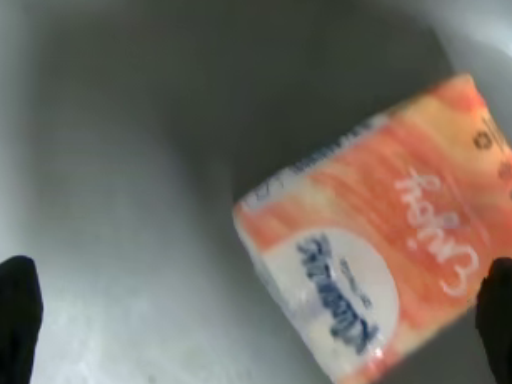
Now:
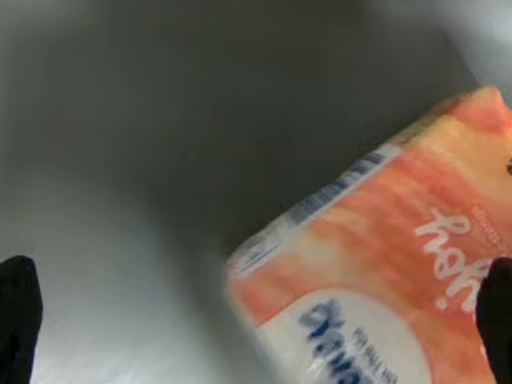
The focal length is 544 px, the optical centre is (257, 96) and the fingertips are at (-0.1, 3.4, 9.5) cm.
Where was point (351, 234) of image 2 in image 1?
[342, 183]
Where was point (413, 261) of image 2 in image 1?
[392, 208]
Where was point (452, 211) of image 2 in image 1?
[427, 171]
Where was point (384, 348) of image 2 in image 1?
[363, 275]
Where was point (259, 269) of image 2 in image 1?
[265, 207]
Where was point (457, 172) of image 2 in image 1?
[433, 141]
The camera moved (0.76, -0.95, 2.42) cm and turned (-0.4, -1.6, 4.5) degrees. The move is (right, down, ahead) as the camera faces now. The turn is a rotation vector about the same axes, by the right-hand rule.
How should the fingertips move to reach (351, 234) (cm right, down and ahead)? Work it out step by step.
Same point in image 1: (342, 183)
Lens distortion: small
Without the rotation = (342, 183) rotated by (0.4, 1.6, -4.5) degrees = (364, 172)
Parallax in y = 172 − 234 = -62 px
Pixels from centre = 172 − 96 = 76 px
Depth = (focal length × move down − pixels from centre × move ahead) ÷ parallax = (544 × (-0.95) − 76 × 2.42) ÷ (-62) = (-516.8 − 183.92) ÷ (-62) = -700.72 ÷ (-62) = 11.3 cm
Right of the camera = (x − centre x) × depth ÷ focal length = (351 − 257) × 11.3 ÷ 544 = 2.0 cm
Down from the camera = (y − centre y) × depth ÷ focal length = (234 − 96) × 11.3 ÷ 544 = 2.9 cm
From the fingertips = (right, down, depth) − fingertips = (2.0, 2.9, 11.3) − (-0.1, 3.4, 9.5) = (2.1, -0.5, 1.8) cm
Would the fingertips close on that exact spot? no
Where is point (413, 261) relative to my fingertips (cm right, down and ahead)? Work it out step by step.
Same point in image 1: (392, 208)
Lens distortion: small
Without the rotation = (392, 208) rotated by (0.4, 1.6, -4.5) degrees = (416, 193)
Parallax in y = 193 − 261 = -68 px
Pixels from centre = 193 − 96 = 97 px
Depth = (focal length × move down − pixels from centre × move ahead) ÷ parallax = (544 × (-0.95) − 97 × 2.42) ÷ (-68) = (-516.8 − 234.74) ÷ (-68) = -751.54 ÷ (-68) = 11.1 cm
Right of the camera = (x − centre x) × depth ÷ focal length = (413 − 257) × 11.1 ÷ 544 = 3.2 cm
Down from the camera = (y − centre y) × depth ÷ focal length = (261 − 96) × 11.1 ÷ 544 = 3.4 cm
From the fingertips = (right, down, depth) − fingertips = (3.2, 3.4, 11.1) − (-0.1, 3.4, 9.5) = (3.3, 0.0, 1.6) cm
Would the fingertips close on that exact spot? maybe
